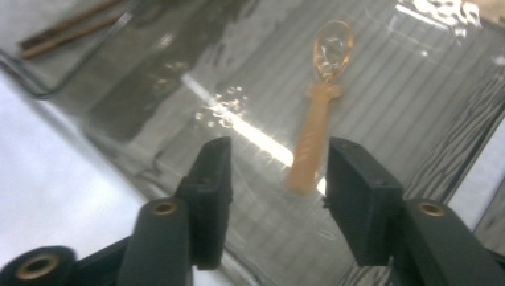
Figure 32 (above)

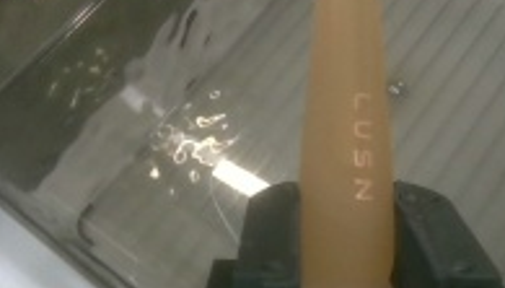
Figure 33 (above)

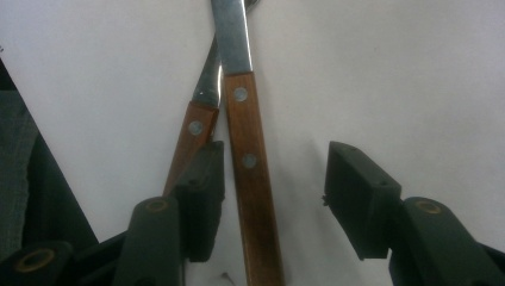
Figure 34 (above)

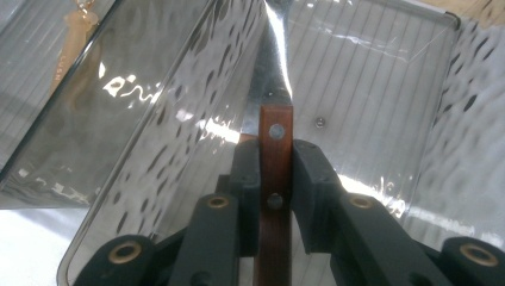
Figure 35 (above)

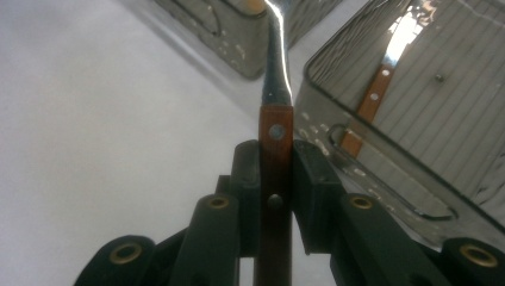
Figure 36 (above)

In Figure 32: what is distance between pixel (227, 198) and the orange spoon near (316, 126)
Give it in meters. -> 0.122 meters.
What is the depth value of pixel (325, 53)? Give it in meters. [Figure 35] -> 0.200 meters.
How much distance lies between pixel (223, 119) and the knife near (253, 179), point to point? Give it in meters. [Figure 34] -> 0.031 meters.
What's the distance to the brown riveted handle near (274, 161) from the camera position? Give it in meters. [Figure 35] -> 0.085 meters.
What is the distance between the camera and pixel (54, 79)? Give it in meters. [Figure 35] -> 0.199 meters.
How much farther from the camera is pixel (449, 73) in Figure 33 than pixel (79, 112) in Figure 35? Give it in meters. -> 0.108 meters.
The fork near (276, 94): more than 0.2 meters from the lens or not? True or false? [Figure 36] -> False.
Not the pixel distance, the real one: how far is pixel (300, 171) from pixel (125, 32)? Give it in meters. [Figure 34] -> 0.105 meters.
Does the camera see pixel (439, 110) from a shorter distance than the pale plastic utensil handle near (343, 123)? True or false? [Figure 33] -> False.
